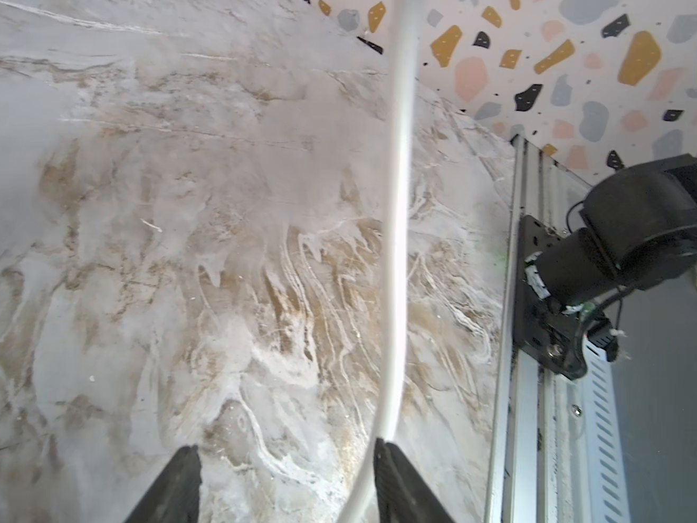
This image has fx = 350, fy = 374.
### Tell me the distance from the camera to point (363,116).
Point (363,116) is at a depth of 46.8 cm.

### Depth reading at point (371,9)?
Along the camera's viewing axis, point (371,9) is 60.8 cm out.

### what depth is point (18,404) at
Looking through the camera, point (18,404) is about 16.0 cm away.

